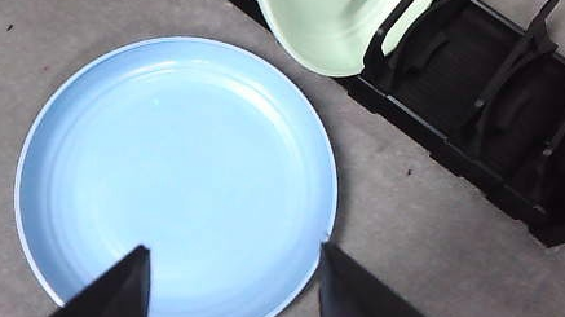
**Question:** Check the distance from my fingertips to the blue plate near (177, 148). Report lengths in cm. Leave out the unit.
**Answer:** 27.4

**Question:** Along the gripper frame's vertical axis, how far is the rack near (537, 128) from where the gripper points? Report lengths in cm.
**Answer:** down by 7.4

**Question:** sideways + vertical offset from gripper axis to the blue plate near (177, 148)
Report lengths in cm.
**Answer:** left by 3.8 / down by 8.6

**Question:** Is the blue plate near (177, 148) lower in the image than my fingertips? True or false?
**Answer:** false

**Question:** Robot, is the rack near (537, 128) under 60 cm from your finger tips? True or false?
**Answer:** true

